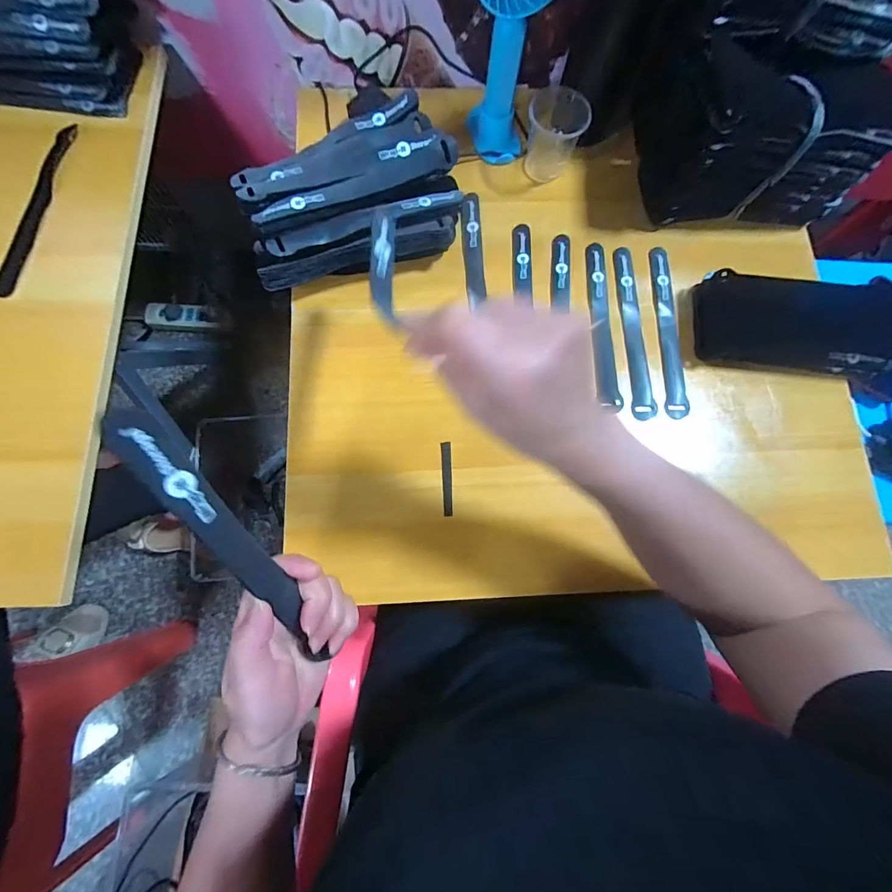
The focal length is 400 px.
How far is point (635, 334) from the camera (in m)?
0.443
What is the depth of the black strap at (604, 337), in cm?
43.9
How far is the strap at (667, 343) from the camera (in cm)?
45.5
